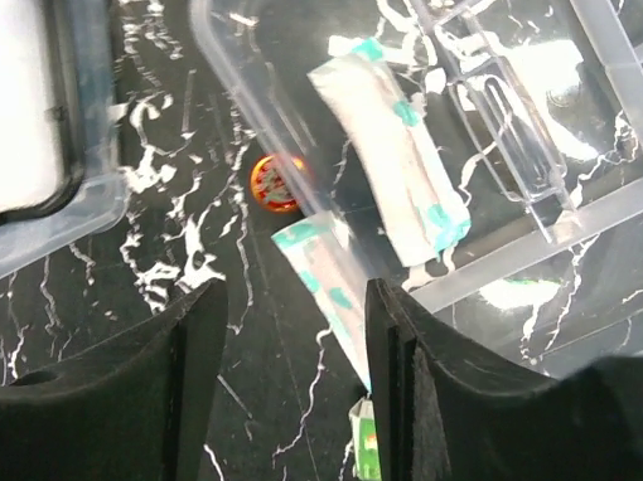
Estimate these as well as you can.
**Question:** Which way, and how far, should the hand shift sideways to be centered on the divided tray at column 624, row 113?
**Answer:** 12 cm to the right

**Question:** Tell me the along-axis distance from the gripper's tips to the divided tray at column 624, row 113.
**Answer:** 7 cm

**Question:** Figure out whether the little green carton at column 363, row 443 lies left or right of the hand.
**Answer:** right

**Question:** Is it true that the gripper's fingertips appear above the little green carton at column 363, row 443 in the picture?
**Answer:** yes

